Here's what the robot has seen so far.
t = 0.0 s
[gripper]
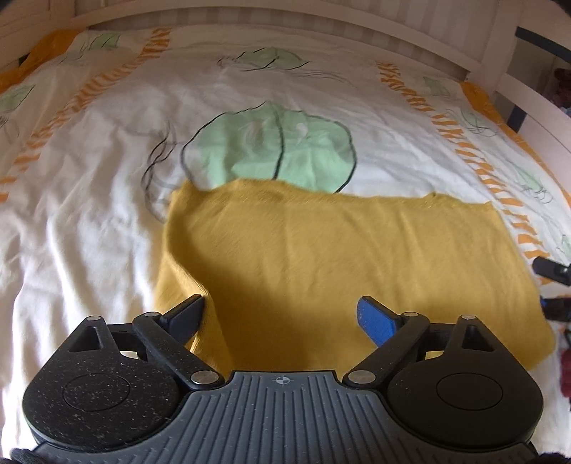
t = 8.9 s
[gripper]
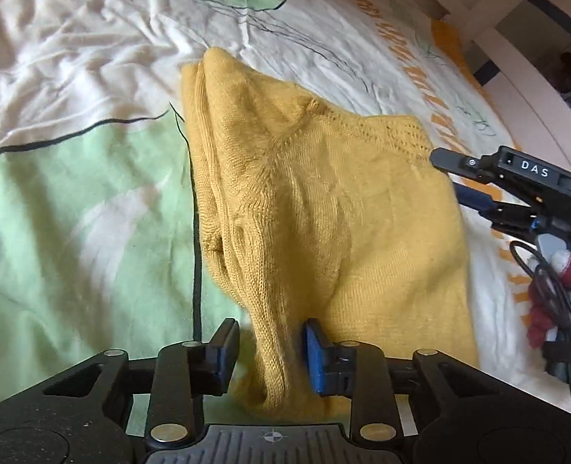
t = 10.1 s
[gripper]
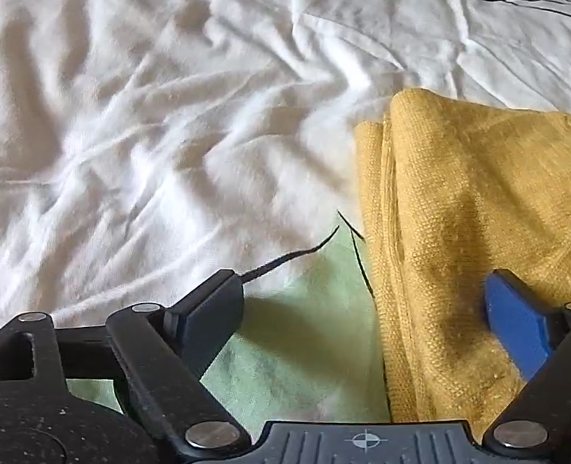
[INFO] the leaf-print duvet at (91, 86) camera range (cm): 21.5
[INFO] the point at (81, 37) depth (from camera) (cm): 23.5
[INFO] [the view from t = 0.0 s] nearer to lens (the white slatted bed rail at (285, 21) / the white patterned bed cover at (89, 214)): white patterned bed cover
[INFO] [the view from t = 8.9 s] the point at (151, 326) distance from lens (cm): 12.9
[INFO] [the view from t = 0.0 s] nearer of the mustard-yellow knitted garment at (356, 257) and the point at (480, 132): mustard-yellow knitted garment at (356, 257)
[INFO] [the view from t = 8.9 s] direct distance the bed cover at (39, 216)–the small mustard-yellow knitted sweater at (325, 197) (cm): 13.7
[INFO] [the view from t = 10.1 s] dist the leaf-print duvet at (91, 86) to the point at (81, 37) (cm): 4.1
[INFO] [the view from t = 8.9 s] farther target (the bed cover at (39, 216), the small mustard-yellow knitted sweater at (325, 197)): small mustard-yellow knitted sweater
